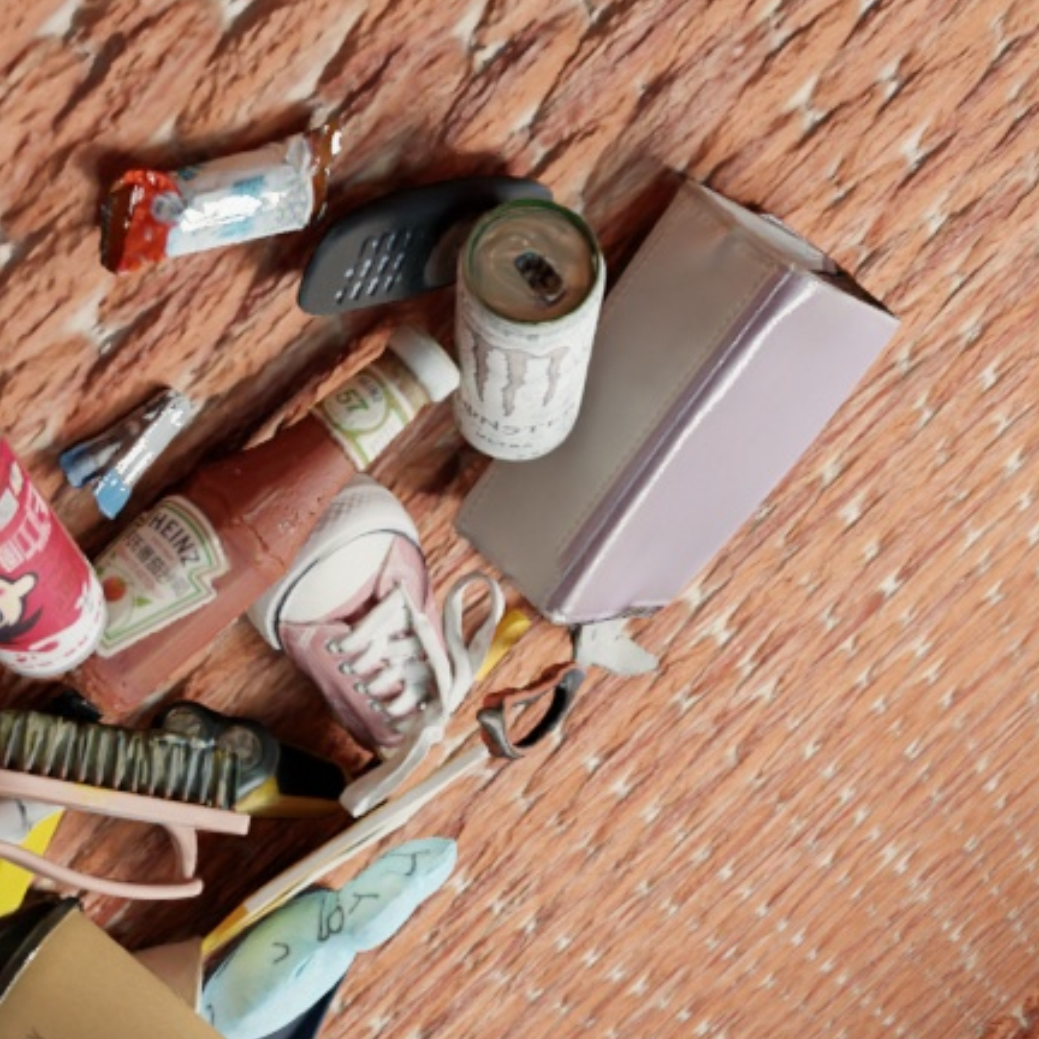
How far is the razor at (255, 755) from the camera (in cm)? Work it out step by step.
Edge pixels: (157, 714), (336, 813)
True span across the view ≈ 10.1 cm
Apparent span = sqrt((336 - 157)^2 + (813 - 714)^2) = 205 px
Focal length ≈ 2210 px
Depth = focal length * true span / apparent span = 2210 * 10.1 / 205 = 108.9 cm
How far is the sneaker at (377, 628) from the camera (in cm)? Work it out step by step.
Edge pixels: (506, 608), (342, 795)
True span across the view ≈ 11.8 cm
Apparent span = sqrt((506 - 342)^2 + (795 - 608)^2) = 249 px
Depth = focal length * true span / apparent span = 2210 * 11.8 / 249 = 104.7 cm
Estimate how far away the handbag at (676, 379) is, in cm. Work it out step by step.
Edge pixels: (804, 239), (537, 606)
True span across the view ≈ 21.6 cm
Apparent span = sqrt((804 - 537)^2 + (606 - 239)^2) = 454 px
Depth = focal length * true span / apparent span = 2210 * 21.6 / 454 = 105.1 cm
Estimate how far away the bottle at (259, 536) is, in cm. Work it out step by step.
Edge pixels: (423, 334), (72, 685)
True span across the view ≈ 20.7 cm
Apparent span = sqrt((423 - 72)^2 + (685 - 334)^2) = 496 px
Depth = focal length * true span / apparent span = 2210 * 20.7 / 496 = 92.2 cm
